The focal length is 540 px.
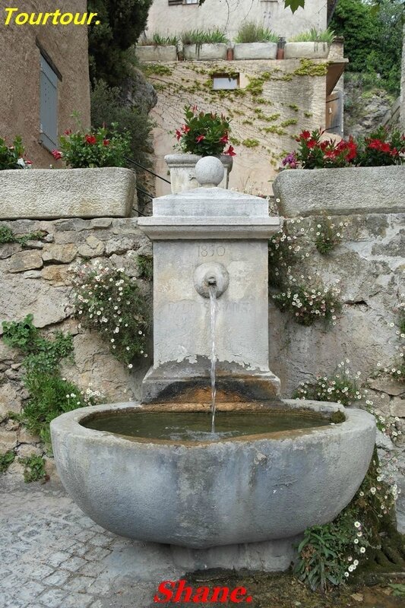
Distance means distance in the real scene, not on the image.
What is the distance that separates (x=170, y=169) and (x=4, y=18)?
2.03 metres

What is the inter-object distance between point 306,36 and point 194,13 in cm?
301

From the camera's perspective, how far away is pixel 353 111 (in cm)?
1494

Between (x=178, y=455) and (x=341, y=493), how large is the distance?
2.09 ft

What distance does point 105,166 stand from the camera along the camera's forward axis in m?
3.58

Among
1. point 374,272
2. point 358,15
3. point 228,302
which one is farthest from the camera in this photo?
point 358,15

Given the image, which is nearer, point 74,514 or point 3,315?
point 74,514

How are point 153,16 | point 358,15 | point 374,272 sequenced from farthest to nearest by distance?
point 358,15
point 153,16
point 374,272

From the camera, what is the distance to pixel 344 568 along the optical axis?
81.4 inches

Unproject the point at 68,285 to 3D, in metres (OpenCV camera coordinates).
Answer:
(-0.85, -0.12, 3.44)

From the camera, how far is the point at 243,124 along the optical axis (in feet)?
34.9

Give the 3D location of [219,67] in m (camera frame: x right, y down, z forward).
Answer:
(0.35, -4.73, 10.80)

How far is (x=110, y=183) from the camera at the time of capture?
3.39m

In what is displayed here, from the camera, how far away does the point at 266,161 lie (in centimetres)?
1066

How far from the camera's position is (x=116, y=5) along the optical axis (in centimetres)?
870

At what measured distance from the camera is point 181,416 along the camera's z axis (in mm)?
2518

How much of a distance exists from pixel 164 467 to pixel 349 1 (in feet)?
62.8

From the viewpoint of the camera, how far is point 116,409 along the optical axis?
2.50m

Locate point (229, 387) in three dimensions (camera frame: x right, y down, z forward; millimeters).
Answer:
(135, 415, 2674)

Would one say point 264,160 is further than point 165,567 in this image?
Yes

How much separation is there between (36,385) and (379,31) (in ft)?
59.1

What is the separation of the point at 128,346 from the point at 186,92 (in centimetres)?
892

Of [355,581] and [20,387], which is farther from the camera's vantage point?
[20,387]
